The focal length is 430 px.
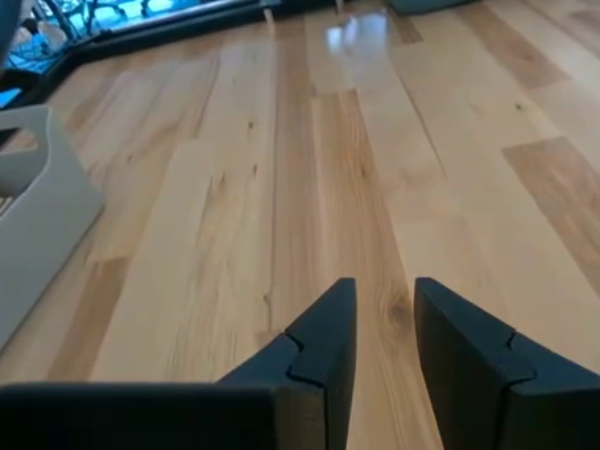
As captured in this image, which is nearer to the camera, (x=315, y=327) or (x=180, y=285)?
(x=315, y=327)

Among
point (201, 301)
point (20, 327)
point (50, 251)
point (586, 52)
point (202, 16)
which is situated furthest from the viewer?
point (202, 16)

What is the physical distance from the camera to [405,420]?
172 millimetres

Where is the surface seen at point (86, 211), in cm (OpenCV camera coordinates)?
(-16.1, -1.0, 34.3)

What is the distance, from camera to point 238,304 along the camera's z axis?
0.809 feet

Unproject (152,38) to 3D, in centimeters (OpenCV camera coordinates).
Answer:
(-22.5, -28.6, 68.3)

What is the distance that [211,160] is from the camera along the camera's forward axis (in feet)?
1.243

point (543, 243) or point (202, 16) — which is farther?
point (202, 16)

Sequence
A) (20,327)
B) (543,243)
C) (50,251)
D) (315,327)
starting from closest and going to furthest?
(315,327) → (543,243) → (20,327) → (50,251)

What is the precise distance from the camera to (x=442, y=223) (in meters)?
0.250

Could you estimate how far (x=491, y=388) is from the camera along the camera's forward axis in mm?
60

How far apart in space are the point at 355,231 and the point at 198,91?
1.054 feet

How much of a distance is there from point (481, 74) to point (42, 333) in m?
0.389

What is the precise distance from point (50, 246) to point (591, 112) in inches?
15.55

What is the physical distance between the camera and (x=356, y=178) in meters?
0.306

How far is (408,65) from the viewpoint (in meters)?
0.421

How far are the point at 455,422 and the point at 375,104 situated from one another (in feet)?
1.111

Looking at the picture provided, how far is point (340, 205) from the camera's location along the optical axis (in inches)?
11.36

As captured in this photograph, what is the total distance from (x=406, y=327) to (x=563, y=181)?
0.468 feet

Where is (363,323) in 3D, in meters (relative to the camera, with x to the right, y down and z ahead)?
(0.032, 0.050, 0.214)

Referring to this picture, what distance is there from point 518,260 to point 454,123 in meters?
0.148

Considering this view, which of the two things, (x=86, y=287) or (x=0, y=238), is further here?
(x=86, y=287)

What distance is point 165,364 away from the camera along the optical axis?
22.8cm
